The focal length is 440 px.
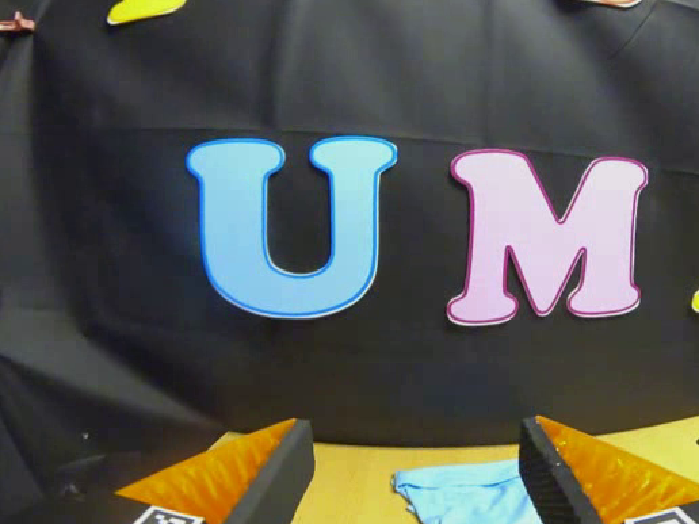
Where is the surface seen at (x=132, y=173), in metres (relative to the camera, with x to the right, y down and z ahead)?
(-0.379, -0.159, 0.657)

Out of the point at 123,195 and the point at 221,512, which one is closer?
the point at 221,512

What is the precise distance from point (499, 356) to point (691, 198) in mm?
482

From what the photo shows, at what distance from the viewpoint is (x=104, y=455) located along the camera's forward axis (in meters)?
0.650

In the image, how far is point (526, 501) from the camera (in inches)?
20.40

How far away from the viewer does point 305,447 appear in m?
0.140

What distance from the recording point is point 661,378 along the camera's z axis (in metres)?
0.642

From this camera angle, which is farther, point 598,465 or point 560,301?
point 560,301

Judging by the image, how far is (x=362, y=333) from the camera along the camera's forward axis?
2.224ft

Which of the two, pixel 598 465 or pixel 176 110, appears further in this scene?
pixel 176 110

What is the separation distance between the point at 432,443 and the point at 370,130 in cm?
63.7

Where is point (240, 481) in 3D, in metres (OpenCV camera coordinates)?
(-0.033, 0.070, 0.105)

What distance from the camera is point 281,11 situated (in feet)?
2.000

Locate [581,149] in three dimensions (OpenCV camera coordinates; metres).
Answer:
(0.371, -0.204, 0.597)

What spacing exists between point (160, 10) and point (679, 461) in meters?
1.346

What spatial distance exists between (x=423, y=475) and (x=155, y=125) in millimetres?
806

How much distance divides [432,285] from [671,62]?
0.653 meters

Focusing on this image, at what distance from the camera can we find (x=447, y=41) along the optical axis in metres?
0.594

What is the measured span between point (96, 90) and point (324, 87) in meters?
0.449

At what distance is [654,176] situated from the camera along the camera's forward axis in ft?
1.932

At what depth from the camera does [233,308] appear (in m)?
0.683
